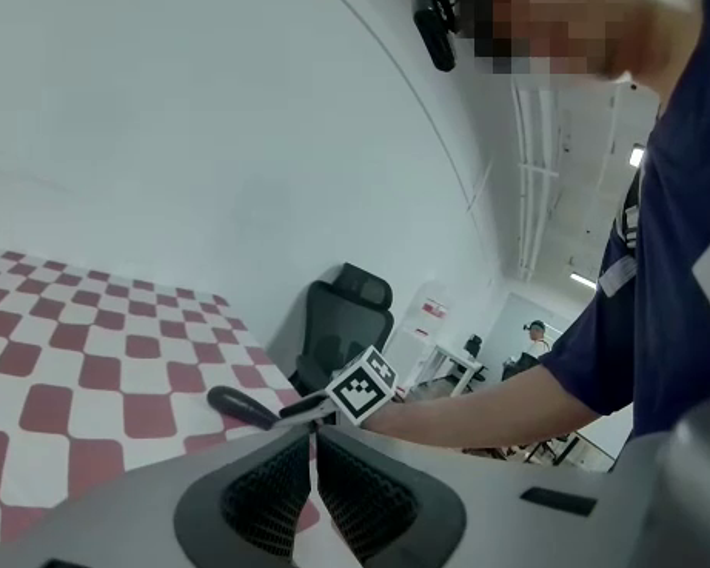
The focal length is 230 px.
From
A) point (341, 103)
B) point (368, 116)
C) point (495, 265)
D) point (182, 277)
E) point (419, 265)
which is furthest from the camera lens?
point (495, 265)

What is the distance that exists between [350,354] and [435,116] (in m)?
1.58

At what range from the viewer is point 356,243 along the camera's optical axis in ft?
4.09

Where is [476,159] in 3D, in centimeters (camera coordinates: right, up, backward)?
(114.2, 115.0, -198.5)

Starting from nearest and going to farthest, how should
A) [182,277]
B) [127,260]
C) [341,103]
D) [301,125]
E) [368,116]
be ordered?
[127,260]
[182,277]
[301,125]
[341,103]
[368,116]

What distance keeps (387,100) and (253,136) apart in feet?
2.50

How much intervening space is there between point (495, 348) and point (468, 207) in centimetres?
368.6

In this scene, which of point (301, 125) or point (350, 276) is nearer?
point (301, 125)

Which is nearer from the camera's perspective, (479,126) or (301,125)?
(301,125)

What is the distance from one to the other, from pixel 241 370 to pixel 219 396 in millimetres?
150

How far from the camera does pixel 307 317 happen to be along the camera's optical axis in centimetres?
104.8

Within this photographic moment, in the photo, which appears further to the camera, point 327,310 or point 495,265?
point 495,265

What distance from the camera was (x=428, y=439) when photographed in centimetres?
28.3

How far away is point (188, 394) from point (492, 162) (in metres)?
3.04

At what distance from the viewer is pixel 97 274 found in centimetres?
42.7

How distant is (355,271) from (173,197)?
0.86 meters

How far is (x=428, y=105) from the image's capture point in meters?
1.29

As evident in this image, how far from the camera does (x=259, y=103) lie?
2.174 ft

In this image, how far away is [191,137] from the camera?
54.9cm

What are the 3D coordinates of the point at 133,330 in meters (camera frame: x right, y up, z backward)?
(-0.454, -0.087, -0.342)

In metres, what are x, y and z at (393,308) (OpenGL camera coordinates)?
(0.296, -0.185, -1.783)

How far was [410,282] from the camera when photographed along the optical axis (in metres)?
1.82

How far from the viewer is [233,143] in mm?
653
